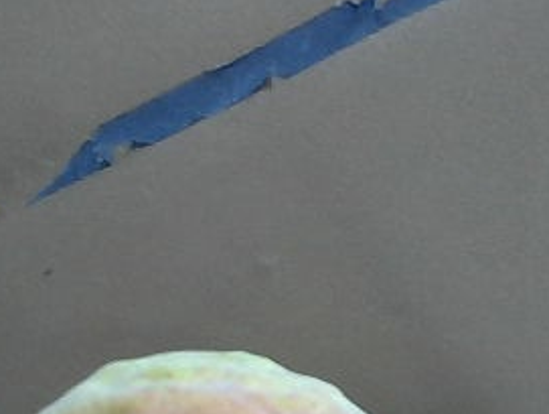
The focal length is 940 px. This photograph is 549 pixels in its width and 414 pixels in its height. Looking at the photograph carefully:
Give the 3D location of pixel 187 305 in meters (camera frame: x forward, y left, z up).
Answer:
(0.203, 0.019, -0.021)

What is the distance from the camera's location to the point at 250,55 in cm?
21.5

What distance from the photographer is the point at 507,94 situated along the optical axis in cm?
20.9

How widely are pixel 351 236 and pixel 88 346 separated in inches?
2.45

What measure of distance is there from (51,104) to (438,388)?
0.351 feet

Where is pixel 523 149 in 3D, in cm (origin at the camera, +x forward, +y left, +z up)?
(20.6, -5.3, 1.2)

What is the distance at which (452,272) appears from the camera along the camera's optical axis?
201 millimetres

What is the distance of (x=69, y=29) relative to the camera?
8.63 inches

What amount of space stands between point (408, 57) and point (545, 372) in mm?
74

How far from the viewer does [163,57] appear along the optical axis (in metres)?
0.22

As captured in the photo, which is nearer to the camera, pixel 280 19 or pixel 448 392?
pixel 448 392

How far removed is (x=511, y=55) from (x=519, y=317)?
5.7cm

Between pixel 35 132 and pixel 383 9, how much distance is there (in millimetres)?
85

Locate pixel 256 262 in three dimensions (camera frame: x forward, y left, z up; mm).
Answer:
(204, 4, -12)

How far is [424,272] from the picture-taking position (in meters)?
0.20

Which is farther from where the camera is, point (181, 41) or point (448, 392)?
point (181, 41)

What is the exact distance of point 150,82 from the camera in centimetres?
21.5

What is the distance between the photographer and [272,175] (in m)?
0.21

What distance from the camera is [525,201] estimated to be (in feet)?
0.67

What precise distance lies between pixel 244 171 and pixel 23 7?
68 mm
